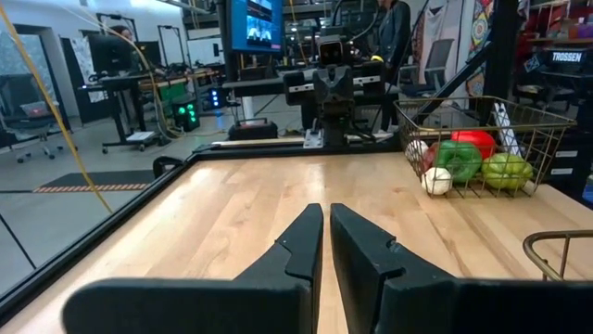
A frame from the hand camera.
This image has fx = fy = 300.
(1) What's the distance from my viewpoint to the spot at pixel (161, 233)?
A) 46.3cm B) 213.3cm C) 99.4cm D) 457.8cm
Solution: A) 46.3cm
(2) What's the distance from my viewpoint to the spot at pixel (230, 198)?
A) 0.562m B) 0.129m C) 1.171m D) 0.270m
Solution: A) 0.562m
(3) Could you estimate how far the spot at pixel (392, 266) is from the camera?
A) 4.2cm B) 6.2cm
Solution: B) 6.2cm
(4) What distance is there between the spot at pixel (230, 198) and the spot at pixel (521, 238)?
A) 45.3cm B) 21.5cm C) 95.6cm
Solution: A) 45.3cm
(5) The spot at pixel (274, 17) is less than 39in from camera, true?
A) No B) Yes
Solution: A) No
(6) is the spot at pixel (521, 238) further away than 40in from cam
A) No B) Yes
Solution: A) No
